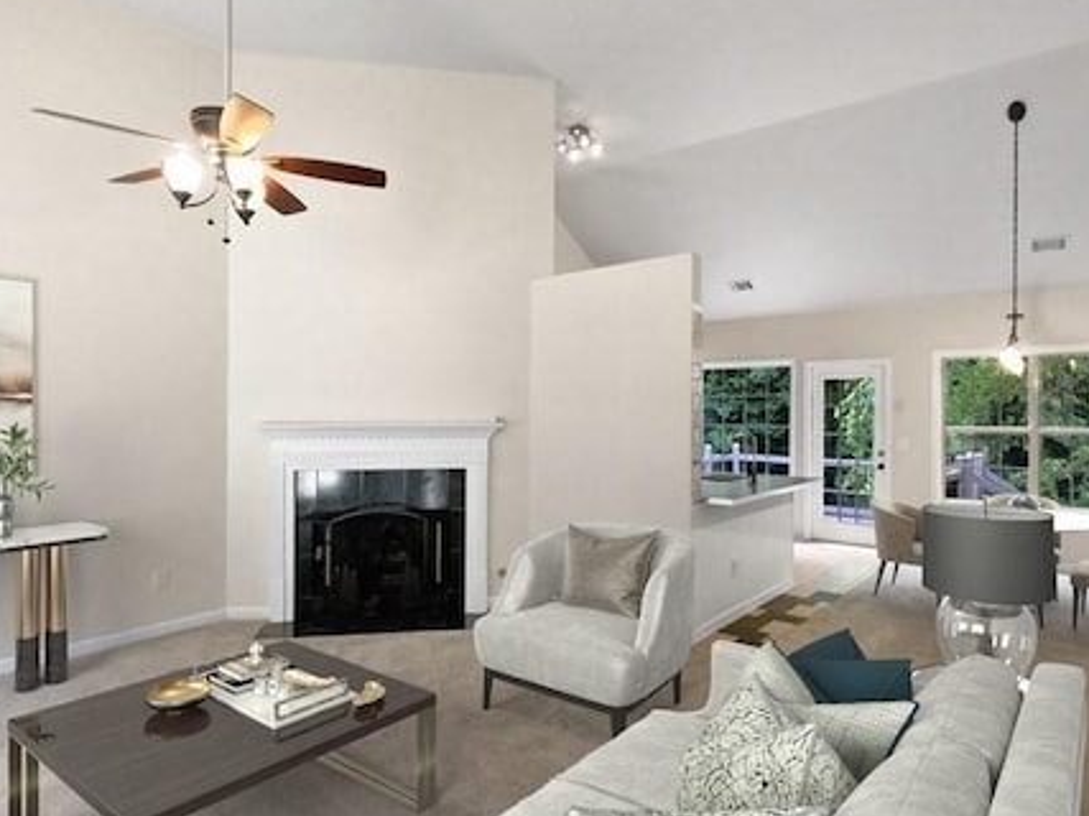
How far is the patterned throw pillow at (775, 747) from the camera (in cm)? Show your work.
Edge pixels: (678, 780), (854, 780)
True size ≈ 35.7 cm
Apparent size = 854 - 678 = 176 px
Focal length ≈ 710 px
Depth = focal length × true size / apparent size = 710 × 35.7 / 176 = 144.0 cm
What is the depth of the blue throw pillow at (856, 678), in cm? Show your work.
Edge pixels: (799, 675), (913, 673)
True size ≈ 29.0 cm
Apparent size = √((913 - 799)² + (675 - 673)²) = 114 px
Depth = focal length × true size / apparent size = 710 × 29.0 / 114 = 180.6 cm
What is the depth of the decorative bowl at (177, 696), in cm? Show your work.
Edge pixels: (145, 701), (210, 688)
True size ≈ 22.1 cm
Apparent size = √((210 - 145)² + (701 - 688)²) = 66 px
Depth = focal length × true size / apparent size = 710 × 22.1 / 66 = 237.7 cm
